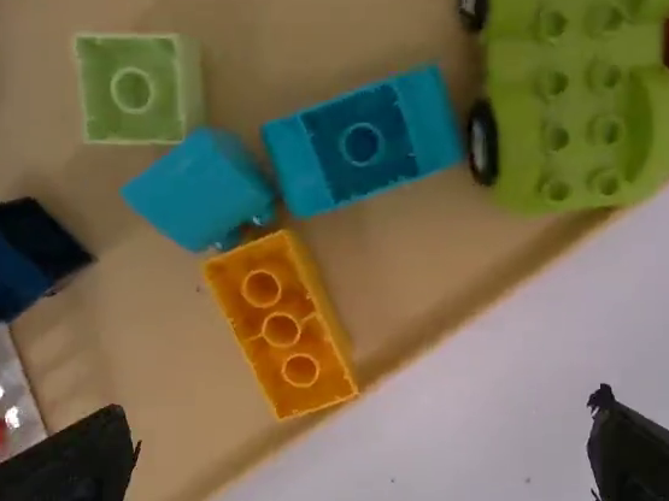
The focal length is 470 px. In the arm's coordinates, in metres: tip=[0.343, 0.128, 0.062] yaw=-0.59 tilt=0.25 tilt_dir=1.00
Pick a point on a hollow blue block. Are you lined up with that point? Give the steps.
Hollow blue block: pixel (206, 190)
Going straight down, the gripper lands at: (362, 300)
Offset right in the picture ≈ -0.048 m
Offset up in the picture ≈ 0.044 m
Picture right, in the arm's axes = (cos(yaw), sin(yaw)) = (cos(-0.59), sin(-0.59)) = (0.831, -0.556)
Picture up, in the arm's axes = (-sin(yaw), cos(yaw)) = (0.556, 0.831)
Move = offset right × picture right + offset up × picture up = -0.048 × (0.831, -0.556) + 0.044 × (0.556, 0.831) = (-0.015, 0.063) m
Goal = tip + move = (0.343, 0.128) + (-0.015, 0.063) = (0.328, 0.191) m
Distance to move = √((-0.015)² + 0.063²) = 0.065 m
Lined up (within 0.02 m)? 0.065 ≥ 0.02, so no
